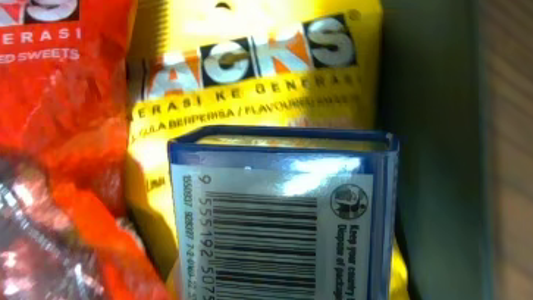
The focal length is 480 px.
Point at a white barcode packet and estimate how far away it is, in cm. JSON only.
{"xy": [282, 190], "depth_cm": 7.4}
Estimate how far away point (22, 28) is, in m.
0.13
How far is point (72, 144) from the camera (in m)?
0.14
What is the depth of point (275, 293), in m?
0.08
